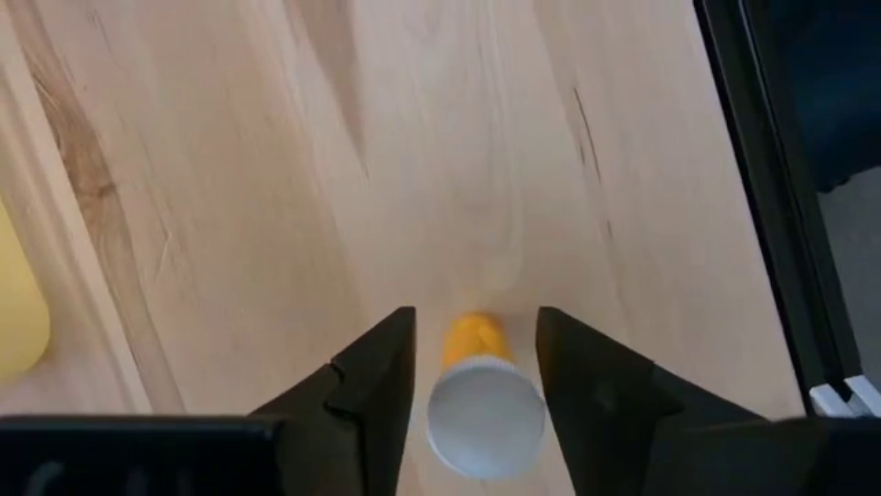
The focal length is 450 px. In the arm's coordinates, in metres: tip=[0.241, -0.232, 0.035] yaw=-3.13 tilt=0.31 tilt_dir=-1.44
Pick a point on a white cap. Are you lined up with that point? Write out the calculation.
White cap: at (483, 412)
Going straight down, the gripper lands at: (477, 296)
Offset right in the picture ≈ 0.000 m
Offset up in the picture ≈ -0.016 m
Picture right, in the arm's axes = (cos(yaw), sin(yaw)) = (cos(-3.13), sin(-3.13)) = (-1.000, -0.012)
Picture up, in the arm's axes = (-sin(yaw), cos(yaw)) = (0.012, -1.000)
Move = offset right * picture right + offset up * picture up = 0.000 * (-1.000, -0.012) + (-0.016) * (0.012, -1.000) = (0.000, 0.016) m
Target = tip + move = (0.241, -0.232) + (0.000, 0.016) = (0.241, -0.216) m
Length of the move = sqrt(0.000^2 + 0.016^2) = 0.016 m
Lined up (within 0.02 m)? 0.016 < 0.02, so yes
